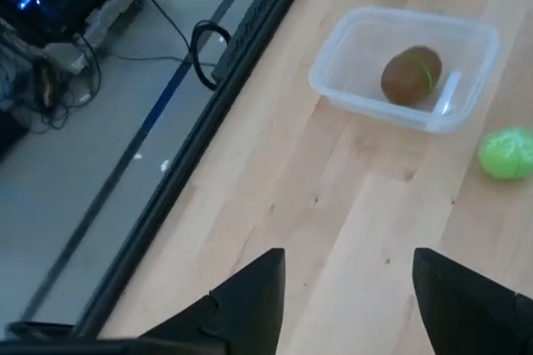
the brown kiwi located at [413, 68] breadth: 66 millimetres
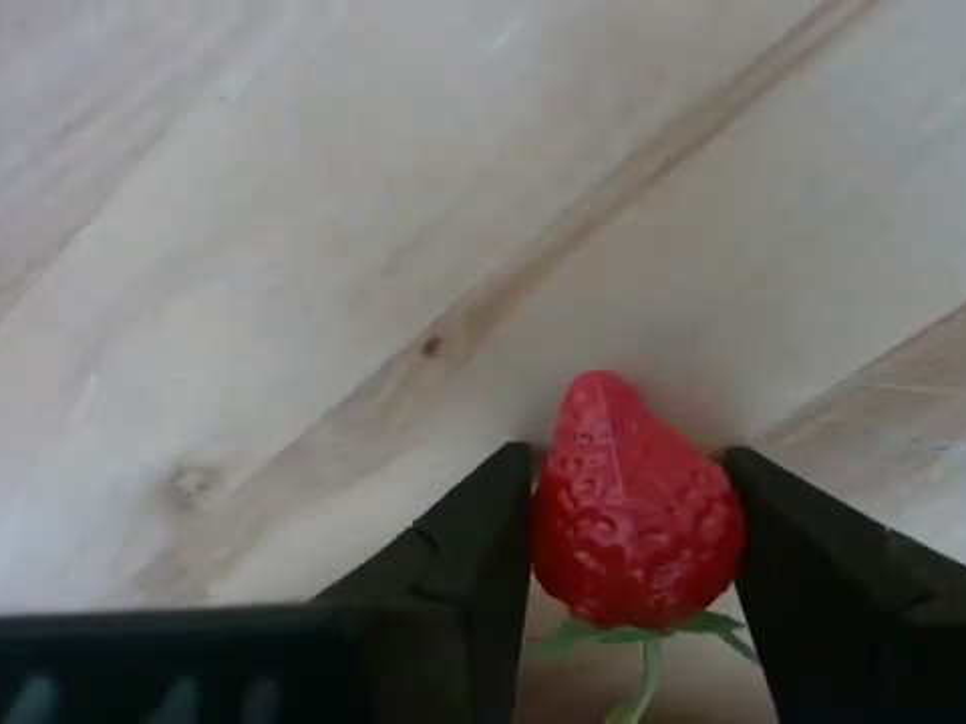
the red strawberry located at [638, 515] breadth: 28 millimetres
